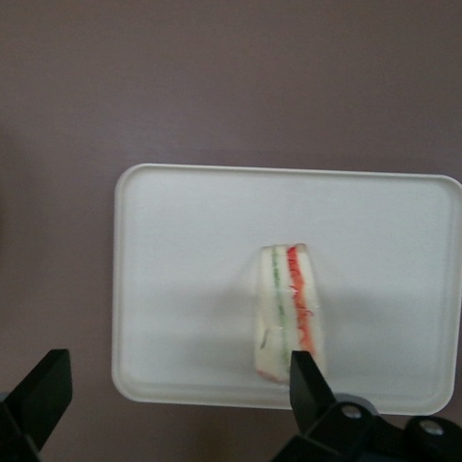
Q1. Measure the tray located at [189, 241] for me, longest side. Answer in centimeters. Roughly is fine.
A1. 38

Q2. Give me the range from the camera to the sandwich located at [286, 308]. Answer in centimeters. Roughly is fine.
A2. 39

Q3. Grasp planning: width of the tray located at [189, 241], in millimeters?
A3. 268

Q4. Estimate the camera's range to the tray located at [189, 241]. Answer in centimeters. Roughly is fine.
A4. 41

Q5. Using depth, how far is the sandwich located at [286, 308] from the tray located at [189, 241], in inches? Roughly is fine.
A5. 5

